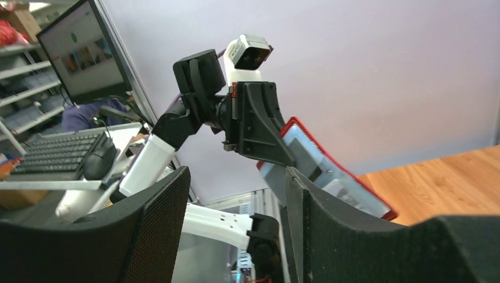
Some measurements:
### The red cover at x=294, y=121, relative to the gripper: left side or right side?
Options: left | right
right

### tcp to the red cover at x=294, y=121 along the approach axis, how far
Options: 0.7 inches | 5.2 inches | 1.3 inches | 2.6 inches
5.2 inches

